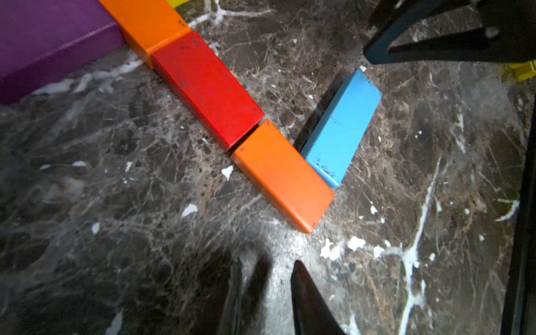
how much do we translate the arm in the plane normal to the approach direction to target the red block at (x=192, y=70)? left: 38 mm / up: 84 mm
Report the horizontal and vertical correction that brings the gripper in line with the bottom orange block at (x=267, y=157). right: 2 mm / up: 43 mm
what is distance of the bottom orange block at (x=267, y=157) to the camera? 106 mm
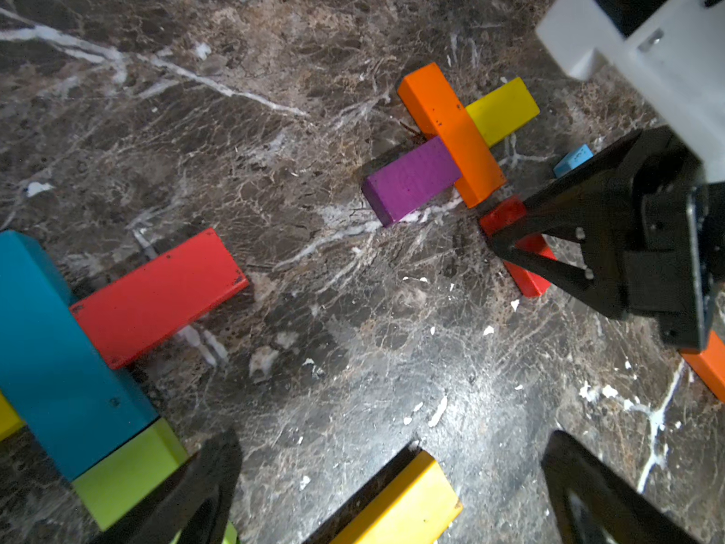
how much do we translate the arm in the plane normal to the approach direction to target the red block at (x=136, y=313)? left: 104 mm / up: 14 mm
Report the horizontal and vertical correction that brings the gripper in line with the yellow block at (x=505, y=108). right: 85 mm / up: 83 mm
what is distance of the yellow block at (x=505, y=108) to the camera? 220 mm
